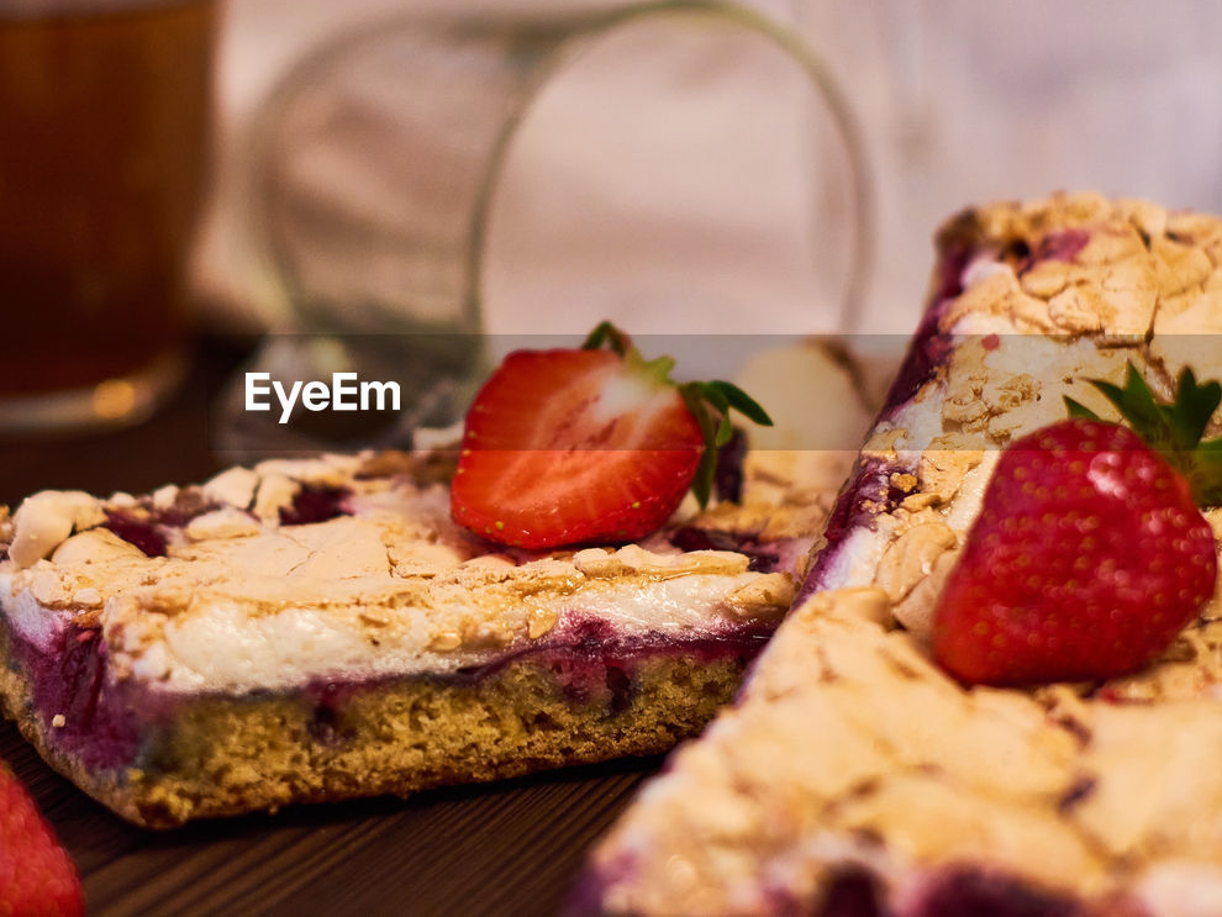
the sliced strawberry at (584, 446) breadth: 2.5 centimetres
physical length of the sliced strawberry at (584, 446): 3.9 centimetres
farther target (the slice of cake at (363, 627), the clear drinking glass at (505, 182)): The clear drinking glass
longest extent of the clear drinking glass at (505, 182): 10.1 centimetres
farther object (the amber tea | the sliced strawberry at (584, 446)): The amber tea
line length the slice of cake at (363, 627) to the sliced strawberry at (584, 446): 4.0 centimetres
